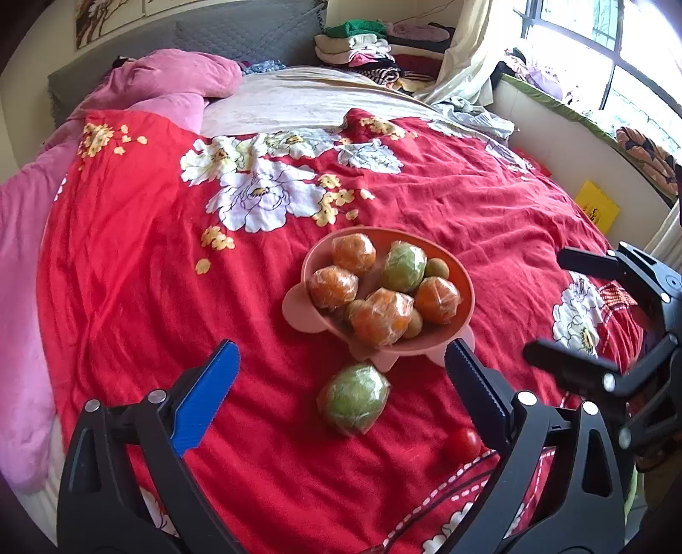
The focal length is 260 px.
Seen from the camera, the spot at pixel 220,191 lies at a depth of 12 in.
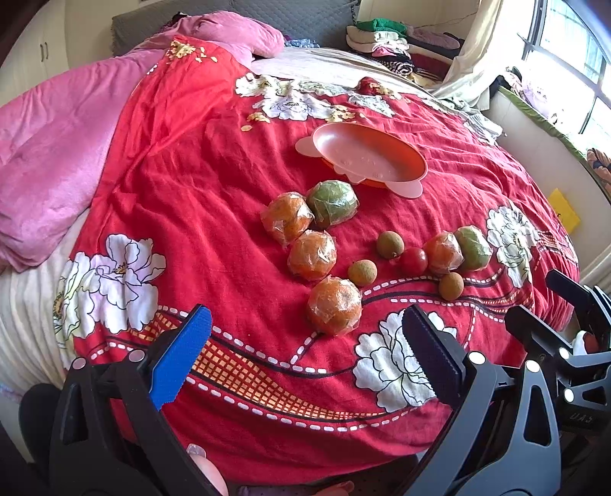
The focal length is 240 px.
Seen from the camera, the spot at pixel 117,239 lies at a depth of 7 in.
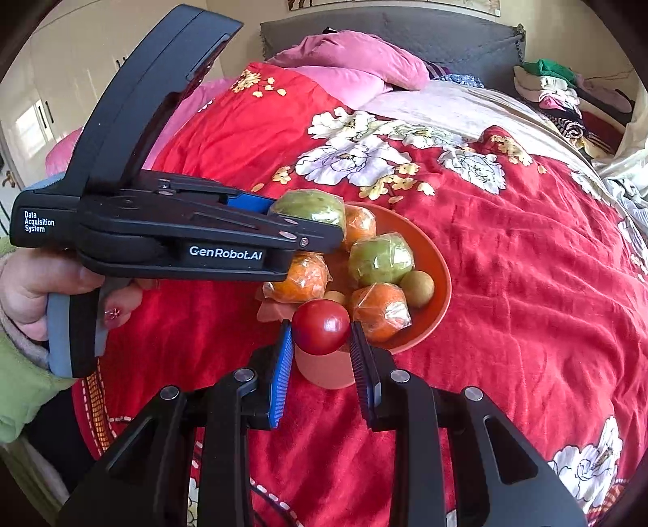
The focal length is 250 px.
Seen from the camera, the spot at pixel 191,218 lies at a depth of 3 in.
